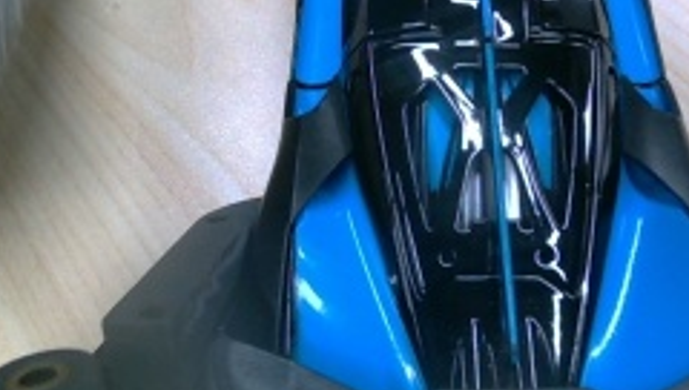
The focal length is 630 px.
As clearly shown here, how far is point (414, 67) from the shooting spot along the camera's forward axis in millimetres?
79

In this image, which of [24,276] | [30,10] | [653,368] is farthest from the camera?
[30,10]

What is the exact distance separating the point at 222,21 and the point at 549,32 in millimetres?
88

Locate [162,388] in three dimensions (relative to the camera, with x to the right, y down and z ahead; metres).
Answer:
(-0.018, 0.020, 0.065)

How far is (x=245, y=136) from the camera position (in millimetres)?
128

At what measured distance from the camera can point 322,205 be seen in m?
0.07

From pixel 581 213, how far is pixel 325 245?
30 mm

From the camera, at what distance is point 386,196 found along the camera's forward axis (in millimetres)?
74

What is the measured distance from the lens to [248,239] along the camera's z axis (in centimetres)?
8.3

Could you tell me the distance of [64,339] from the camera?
4.36 inches

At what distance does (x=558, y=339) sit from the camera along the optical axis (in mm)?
64

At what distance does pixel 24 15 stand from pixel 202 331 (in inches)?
4.63

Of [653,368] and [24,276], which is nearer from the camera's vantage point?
[653,368]

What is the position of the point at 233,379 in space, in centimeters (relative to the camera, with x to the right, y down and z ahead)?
(-1.1, 1.8, 6.3)

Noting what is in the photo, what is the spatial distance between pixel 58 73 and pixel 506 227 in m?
0.11

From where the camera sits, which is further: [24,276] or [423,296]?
[24,276]

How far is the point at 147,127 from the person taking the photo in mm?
133
